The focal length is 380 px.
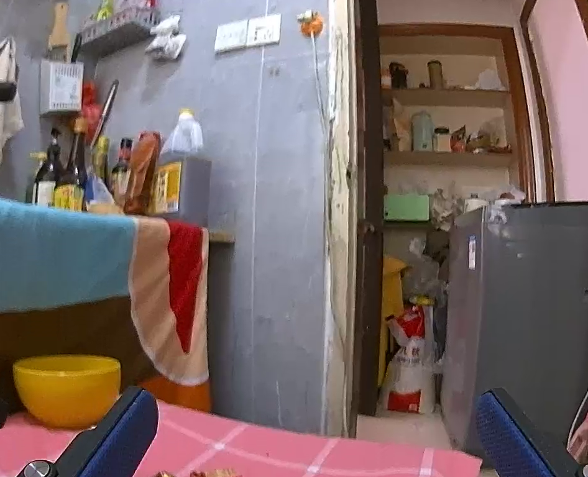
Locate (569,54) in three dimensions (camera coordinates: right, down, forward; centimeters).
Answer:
(112.7, -81.4, 115.5)

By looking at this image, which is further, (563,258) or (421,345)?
(421,345)

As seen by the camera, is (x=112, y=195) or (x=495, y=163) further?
(x=495, y=163)

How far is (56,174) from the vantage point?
764 mm

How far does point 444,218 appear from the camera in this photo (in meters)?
1.77

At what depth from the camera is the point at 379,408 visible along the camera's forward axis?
1.56 metres

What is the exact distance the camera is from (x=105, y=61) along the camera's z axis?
1.00 meters

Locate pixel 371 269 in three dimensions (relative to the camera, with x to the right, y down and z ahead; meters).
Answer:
(0.319, 0.127, 1.553)

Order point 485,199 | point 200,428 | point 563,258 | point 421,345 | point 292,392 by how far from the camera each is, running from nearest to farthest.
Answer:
point 200,428, point 292,392, point 563,258, point 421,345, point 485,199

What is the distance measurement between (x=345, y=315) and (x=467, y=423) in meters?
0.64

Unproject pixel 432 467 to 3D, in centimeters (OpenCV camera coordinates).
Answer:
(12.3, 20.3, 28.1)

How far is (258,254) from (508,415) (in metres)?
0.74

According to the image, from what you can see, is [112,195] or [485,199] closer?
[112,195]

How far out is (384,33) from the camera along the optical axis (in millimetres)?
1985

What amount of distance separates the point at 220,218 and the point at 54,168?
43.5cm

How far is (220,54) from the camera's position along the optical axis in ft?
2.87

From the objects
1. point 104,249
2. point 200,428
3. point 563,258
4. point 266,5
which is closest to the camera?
point 200,428

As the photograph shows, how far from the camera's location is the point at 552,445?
0.214ft

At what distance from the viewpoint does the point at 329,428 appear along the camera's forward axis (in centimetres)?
75.7

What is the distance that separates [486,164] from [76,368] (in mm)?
2085

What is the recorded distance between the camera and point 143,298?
55.8 centimetres

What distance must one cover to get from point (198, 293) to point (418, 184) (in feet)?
5.31

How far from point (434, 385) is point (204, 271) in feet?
4.25
